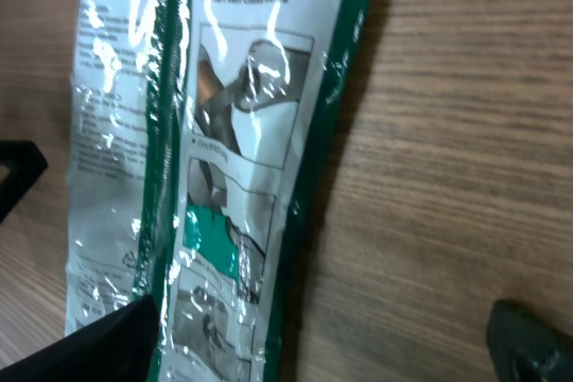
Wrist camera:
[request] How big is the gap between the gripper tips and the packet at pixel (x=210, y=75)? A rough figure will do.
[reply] 9 cm
